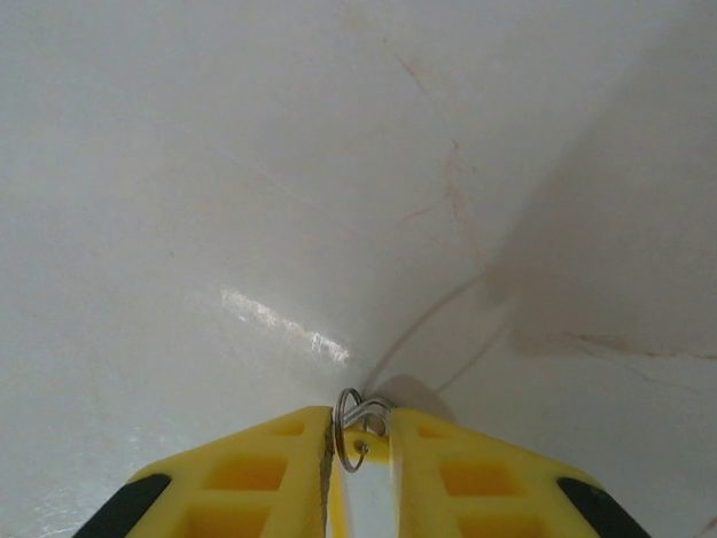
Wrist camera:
**Depth reading at the pale key at (369, 497)?**
The pale key at (369, 497) sits about 11.3cm away.

**What is the depth value of the point at (547, 477)?**
I'd say 6.5cm.

**What's the depth to the point at (694, 43)?**
7.5cm, roughly.

**Which is the closer of the two, the point at (394, 184) or the point at (282, 497)?**
The point at (282, 497) is closer.

**camera to the point at (161, 318) distance pls**
Approximately 12.3cm.

**I want to know how far the point at (338, 98) is from the camera.**
Somewhere near 9.6cm.

**How much distance separates the camera from the point at (290, 124)?**
The camera is 10.1cm from the point at (290, 124).

**Could you work out the distance between the pale key at (369, 497) and the point at (282, 497)?**
It's about 6.1cm.

